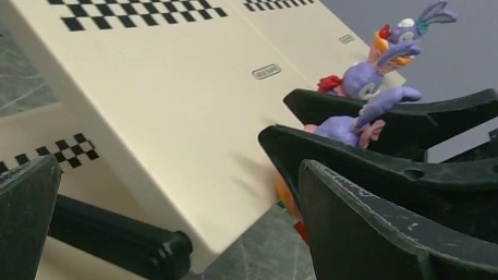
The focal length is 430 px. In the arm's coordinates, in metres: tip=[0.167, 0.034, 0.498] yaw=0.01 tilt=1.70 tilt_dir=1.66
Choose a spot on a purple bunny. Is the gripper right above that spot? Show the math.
Purple bunny: pixel (410, 29)
Spot straight below the gripper: (107, 245)
Offset right in the picture: about 0.258 m
Offset up in the picture: about 0.299 m
Picture right, in the arm's axes = (cos(yaw), sin(yaw)) = (cos(0.01), sin(0.01)) = (1.000, 0.010)
Picture up, in the arm's axes = (-sin(yaw), cos(yaw)) = (-0.010, 1.000)
Move = offset right * picture right + offset up * picture up = 0.258 * (1.000, 0.010) + 0.299 * (-0.010, 1.000) = (0.255, 0.302) m
Target = tip + move = (0.167, 0.034) + (0.255, 0.302) = (0.422, 0.336) m
Length of the move = sqrt(0.255^2 + 0.302^2) = 0.395 m
Lined up (within 0.02 m)? 0.395 >= 0.02, so no
